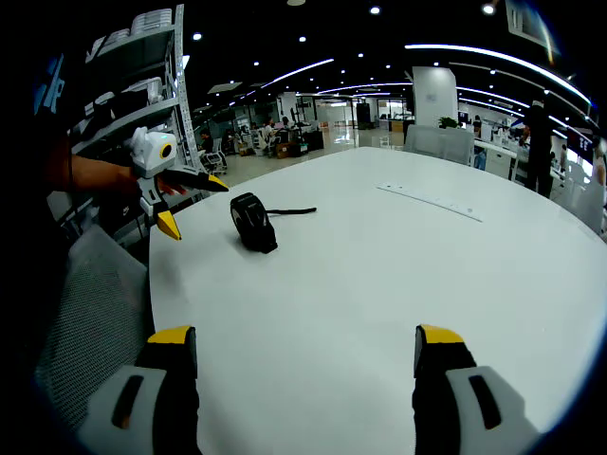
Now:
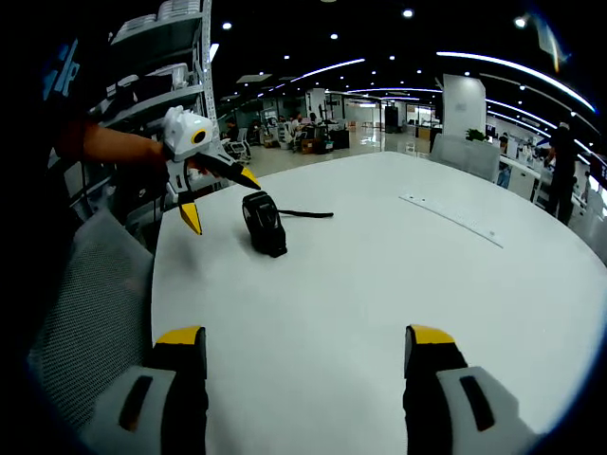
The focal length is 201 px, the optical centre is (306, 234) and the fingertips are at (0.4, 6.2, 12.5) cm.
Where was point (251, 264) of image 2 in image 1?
[244, 263]
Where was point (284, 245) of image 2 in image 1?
[274, 240]
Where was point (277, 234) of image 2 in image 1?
[266, 231]
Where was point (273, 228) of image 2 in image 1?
[262, 226]
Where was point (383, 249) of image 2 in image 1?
[369, 235]
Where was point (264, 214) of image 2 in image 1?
[253, 213]
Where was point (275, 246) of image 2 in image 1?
[266, 243]
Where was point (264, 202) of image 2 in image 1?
[251, 202]
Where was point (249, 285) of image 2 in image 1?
[243, 284]
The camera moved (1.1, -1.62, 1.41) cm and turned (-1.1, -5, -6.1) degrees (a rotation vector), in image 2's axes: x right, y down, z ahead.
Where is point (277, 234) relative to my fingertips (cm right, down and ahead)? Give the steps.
In image 1: (266, 231)
Lens distortion: small
With the camera's turn undone = (266, 231) rotated by (1.1, 5, 6.1) degrees = (285, 224)
Shift in y = 224 - 234 = -10 px
Pixels from centre = 224 - 234 = -10 px
Depth = (focal length · move down - pixels from centre · move ahead) / shift = (201 · (-1.62) - (-10) · 1.41) / (-10) = (-325.62 - (-14.1)) / (-10) = -311.52 / (-10) = 31.2 cm
Right of the camera = (x - centre x) · depth / focal length = (277 - 306) · 31.2 / 201 = -4.5 cm
Down from the camera = (y - centre y) · depth / focal length = (234 - 234) · 31.2 / 201 = 0.0 cm
From the fingertips = (right, down, depth) - fingertips = (-4.5, 0.0, 31.2) - (0.4, 6.2, 12.5) = (-4.9, -6.2, 18.7) cm
Would the fingertips close on that exact spot? no
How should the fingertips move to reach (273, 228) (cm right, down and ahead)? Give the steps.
In image 1: (262, 226)
Lens distortion: small
With the camera's turn undone = (262, 226) rotated by (1.1, 5, 6.1) degrees = (281, 219)
Shift in y = 219 - 228 = -9 px, too small to triangulate
Depth by eye ≈ 31.1 cm
Right of the camera = (x - centre x) · depth / focal length = (273 - 306) · 31.1 / 201 = -5.1 cm
Down from the camera = (y - centre y) · depth / focal length = (228 - 234) · 31.1 / 201 = -0.9 cm
From the fingertips = (right, down, depth) - fingertips = (-5.1, -0.9, 31.1) - (0.4, 6.2, 12.5) = (-5.5, -7.1, 18.6) cm
Would the fingertips close on that exact spot? no
